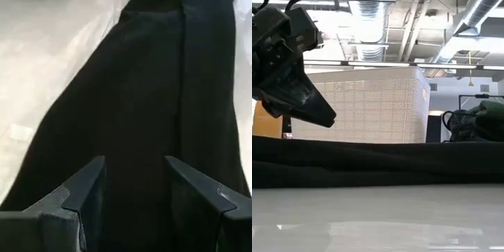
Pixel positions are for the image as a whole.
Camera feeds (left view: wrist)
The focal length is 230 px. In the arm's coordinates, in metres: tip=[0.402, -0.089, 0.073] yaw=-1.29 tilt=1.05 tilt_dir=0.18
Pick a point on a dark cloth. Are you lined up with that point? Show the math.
Dark cloth: at (153, 92)
Spot straight below the gripper: (114, 211)
Offset right in the picture ≈ 0.034 m
Offset up in the picture ≈ 0.105 m
Picture right, in the arm's axes = (cos(yaw), sin(yaw)) = (cos(-1.29), sin(-1.29)) = (0.277, -0.961)
Picture up, in the arm's axes = (-sin(yaw), cos(yaw)) = (0.961, 0.277)
Move = offset right * picture right + offset up * picture up = 0.034 * (0.277, -0.961) + 0.105 * (0.961, 0.277) = (0.110, -0.004) m
Goal = tip + move = (0.402, -0.089) + (0.110, -0.004) = (0.512, -0.093) m
Distance to move = sqrt(0.110^2 + (-0.004)^2) = 0.110 m
Lined up (within 0.02 m)? 0.110 >= 0.02, so no
